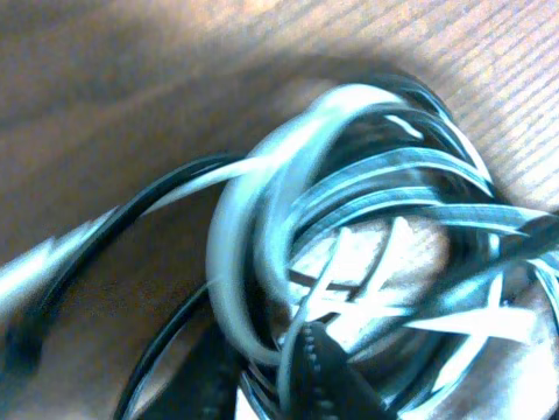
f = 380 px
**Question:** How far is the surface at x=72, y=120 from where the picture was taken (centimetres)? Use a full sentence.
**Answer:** The distance from the camera to the surface at x=72, y=120 is 8.4 cm.

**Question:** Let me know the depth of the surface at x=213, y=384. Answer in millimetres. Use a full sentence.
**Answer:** From where the picture was taken, the surface at x=213, y=384 is about 65 mm away.

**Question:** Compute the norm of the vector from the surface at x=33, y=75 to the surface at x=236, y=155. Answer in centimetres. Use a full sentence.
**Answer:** The segment joining the surface at x=33, y=75 and the surface at x=236, y=155 has a length of 4.8 cm.

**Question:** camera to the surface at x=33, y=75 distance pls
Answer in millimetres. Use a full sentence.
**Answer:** The distance from the camera to the surface at x=33, y=75 is 80 mm.

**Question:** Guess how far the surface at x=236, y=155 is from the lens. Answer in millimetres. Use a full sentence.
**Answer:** The depth of the surface at x=236, y=155 is 93 mm.

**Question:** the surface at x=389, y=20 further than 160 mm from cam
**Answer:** no

